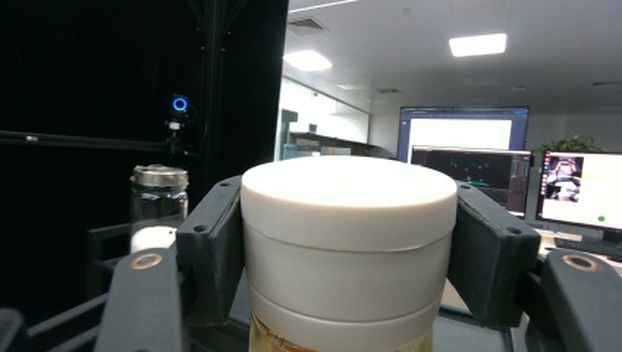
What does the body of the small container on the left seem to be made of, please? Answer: It seems to be made of clear glass or clear plastic.
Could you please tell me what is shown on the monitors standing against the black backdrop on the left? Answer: The monitors are actually on the right side of the photo, not against the black backdrop.
For this image, determine the depth of pixel (167, 27). I need it in meters. Number only. Answer: 1.24
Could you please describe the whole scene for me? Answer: A dark gripper is holding a container up close in an indoor room. Behind it, there is a black backdrop with another container and a blue-ringed device on the left, and several lit computer screens on the right. Bright panels light the ceiling, and some green foliage is visible near the screens.
Between the white lid seen at (349, 226) and pixel (558, 56), which is nearer the lens? Answer: white lid seen at (349, 226)
